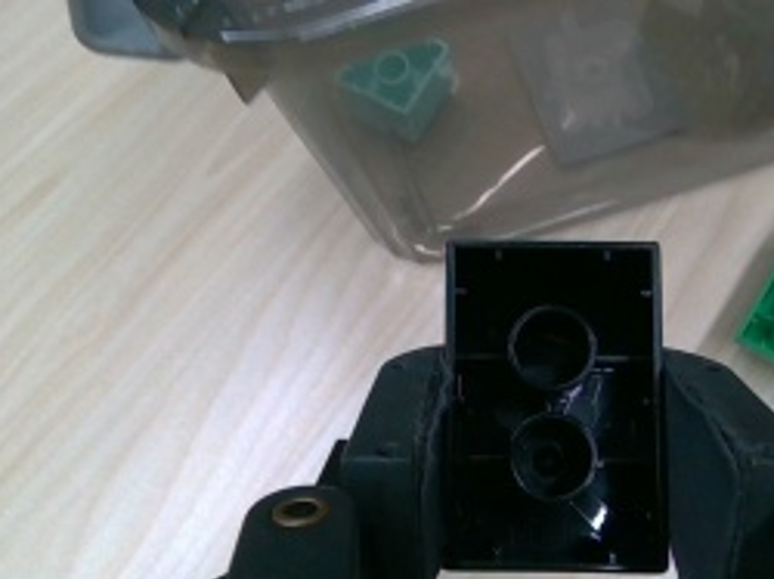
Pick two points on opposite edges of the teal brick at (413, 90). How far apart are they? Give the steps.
Actual size ~ 2.2 cm
Edges: (357, 112), (449, 77)
Size in the image = sqrt((449 - 357)**2 + (112 - 77)**2) = 98 px
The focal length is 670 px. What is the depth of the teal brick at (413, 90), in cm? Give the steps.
Distance = focal length * actual size / size in the image = 670 * 2.2 / 98 = 15.0 cm
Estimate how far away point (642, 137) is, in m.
0.201
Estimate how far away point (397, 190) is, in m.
0.189
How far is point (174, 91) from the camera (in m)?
0.284
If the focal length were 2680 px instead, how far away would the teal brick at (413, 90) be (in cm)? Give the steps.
Distance = focal length * actual size / size in the image = 2680 * 2.2 / 98 = 60.2 cm
